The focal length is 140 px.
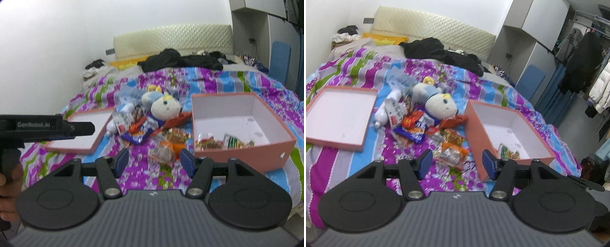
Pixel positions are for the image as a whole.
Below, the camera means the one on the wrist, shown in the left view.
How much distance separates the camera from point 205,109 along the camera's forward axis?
59.8 centimetres

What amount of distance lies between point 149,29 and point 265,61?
70.32 inches

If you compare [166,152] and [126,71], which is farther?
[126,71]

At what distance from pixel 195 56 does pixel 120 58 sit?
1335mm

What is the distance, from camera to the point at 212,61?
99.5cm

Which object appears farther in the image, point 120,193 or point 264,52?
point 264,52

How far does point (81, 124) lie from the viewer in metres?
0.16

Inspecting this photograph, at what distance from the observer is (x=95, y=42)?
6.685ft

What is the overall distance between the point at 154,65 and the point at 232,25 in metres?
1.57

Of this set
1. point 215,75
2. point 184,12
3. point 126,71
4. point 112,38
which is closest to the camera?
point 215,75

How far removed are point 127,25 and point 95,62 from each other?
0.81 metres

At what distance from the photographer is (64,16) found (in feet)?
4.17

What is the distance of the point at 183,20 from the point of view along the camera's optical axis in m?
1.70

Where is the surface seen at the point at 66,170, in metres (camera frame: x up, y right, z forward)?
(-0.033, -0.055, 0.072)

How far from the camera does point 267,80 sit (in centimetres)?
71.0

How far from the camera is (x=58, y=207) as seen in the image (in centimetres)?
3.8

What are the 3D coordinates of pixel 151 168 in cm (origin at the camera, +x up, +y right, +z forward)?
(-15.9, -0.8, 42.3)

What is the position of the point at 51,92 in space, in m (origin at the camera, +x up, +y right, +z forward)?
(0.295, -1.192, 1.302)

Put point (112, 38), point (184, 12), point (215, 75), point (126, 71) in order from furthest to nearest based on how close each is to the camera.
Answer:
point (112, 38), point (184, 12), point (126, 71), point (215, 75)

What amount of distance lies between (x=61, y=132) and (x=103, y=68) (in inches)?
82.71

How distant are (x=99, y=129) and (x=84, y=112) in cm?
25.9

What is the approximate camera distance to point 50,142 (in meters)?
0.60

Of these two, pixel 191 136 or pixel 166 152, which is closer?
pixel 166 152
